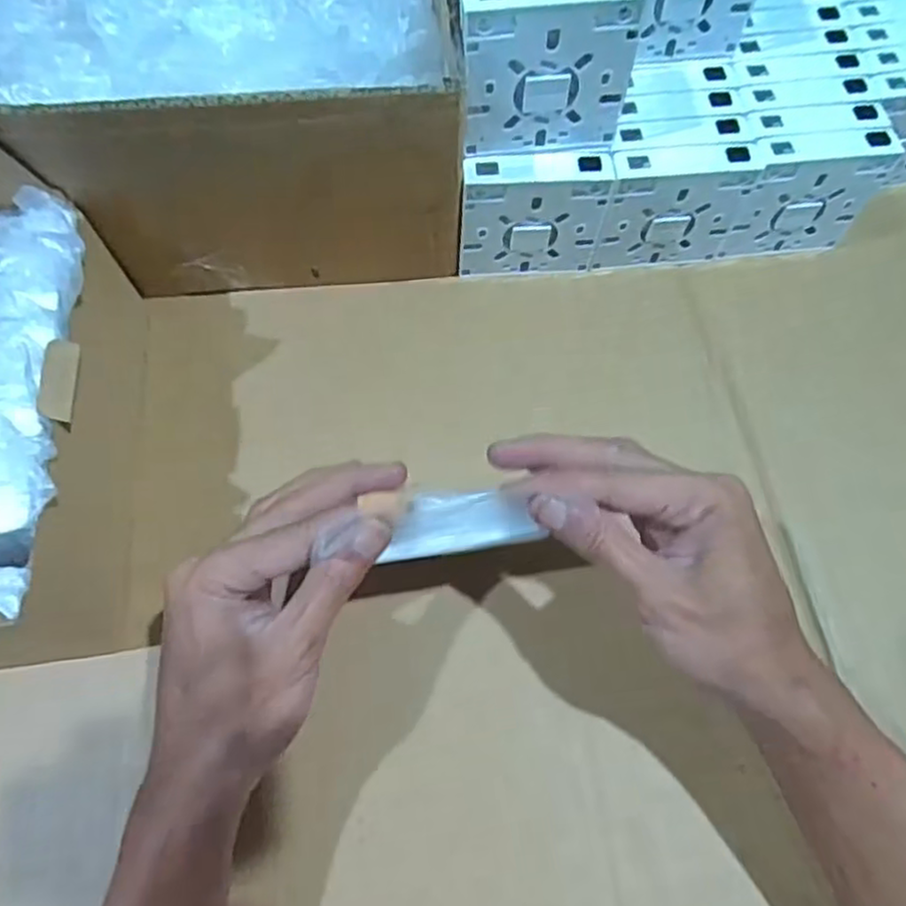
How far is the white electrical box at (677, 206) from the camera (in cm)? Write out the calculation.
Edges: (593, 268), (756, 146)
Actual size ≈ 12.6 cm
Size in the image = √((756 - 593)² + (268 - 146)²) = 204 px
Focal length ≈ 710 px
Distance = focal length × actual size / size in the image = 710 × 12.6 / 204 = 43.9 cm
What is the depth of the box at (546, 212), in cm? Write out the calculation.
Edges: (461, 212), (605, 212)
Actual size ≈ 8.9 cm
Size in the image = 605 - 461 = 144 px
Distance = focal length × actual size / size in the image = 710 × 8.9 / 144 = 43.9 cm
